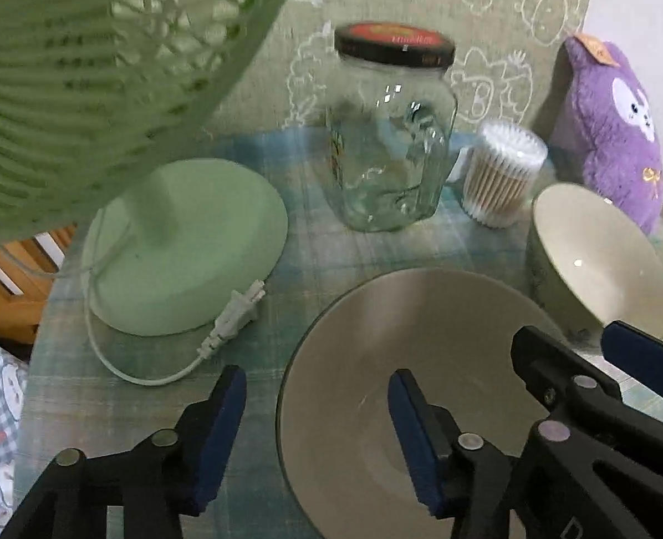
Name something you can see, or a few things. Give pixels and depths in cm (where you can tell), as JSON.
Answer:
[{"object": "grey-brown bowl", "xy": [428, 341], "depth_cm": 14.8}, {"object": "green desk fan", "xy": [33, 63]}]

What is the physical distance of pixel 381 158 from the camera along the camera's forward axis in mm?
193

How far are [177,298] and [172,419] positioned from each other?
0.246 ft

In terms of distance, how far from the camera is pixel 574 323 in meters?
0.148

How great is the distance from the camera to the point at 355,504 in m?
0.101

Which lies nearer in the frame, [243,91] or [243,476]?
[243,476]

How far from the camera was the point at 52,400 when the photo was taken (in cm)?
15.9

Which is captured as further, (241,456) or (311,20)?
(311,20)

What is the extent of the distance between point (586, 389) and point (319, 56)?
30.7 centimetres

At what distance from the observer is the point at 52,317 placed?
0.652ft

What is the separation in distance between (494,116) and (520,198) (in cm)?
14.9

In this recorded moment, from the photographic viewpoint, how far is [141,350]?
0.620 ft

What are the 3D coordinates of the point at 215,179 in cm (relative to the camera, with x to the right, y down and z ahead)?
(-9.4, -7.5, 26.1)

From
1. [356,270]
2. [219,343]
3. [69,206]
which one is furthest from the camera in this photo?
[356,270]

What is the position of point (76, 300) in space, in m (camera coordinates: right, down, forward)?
(-0.197, 0.022, 0.210)

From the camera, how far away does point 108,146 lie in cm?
8.3

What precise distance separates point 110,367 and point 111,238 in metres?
0.100

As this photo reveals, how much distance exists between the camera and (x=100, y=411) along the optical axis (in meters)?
0.161
